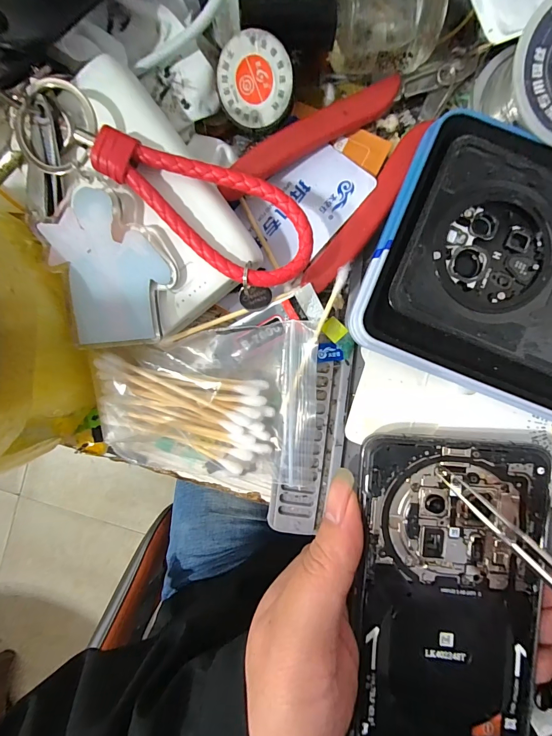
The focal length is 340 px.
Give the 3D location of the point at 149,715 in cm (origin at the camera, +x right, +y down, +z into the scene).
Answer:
(-5.4, 14.8, 14.3)

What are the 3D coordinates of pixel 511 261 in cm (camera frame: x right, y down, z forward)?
(9.5, -4.3, 13.6)

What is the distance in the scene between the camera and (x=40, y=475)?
908 mm

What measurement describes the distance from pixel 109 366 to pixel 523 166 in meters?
0.189

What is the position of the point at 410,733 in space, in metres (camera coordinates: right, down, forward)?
(0.056, 0.152, 0.140)

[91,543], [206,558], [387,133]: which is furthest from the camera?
[91,543]

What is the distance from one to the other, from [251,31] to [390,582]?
0.223 meters

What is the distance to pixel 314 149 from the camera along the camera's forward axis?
5.81 inches

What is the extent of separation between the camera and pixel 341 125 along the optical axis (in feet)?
0.475

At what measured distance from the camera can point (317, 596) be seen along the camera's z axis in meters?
0.126

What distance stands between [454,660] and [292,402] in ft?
0.406

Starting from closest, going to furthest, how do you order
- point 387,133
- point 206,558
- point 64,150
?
point 64,150 < point 387,133 < point 206,558

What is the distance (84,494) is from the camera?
0.909 m

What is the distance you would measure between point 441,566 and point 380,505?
0.035m

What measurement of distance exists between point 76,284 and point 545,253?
7.36 inches

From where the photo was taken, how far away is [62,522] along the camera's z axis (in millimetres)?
930

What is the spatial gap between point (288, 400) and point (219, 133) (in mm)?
131

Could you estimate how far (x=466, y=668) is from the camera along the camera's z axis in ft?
0.450

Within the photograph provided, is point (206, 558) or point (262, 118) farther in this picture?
point (206, 558)

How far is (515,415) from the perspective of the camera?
0.482 ft

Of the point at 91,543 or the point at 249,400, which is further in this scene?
the point at 91,543

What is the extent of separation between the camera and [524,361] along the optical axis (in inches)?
5.34

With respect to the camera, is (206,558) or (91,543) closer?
(206,558)
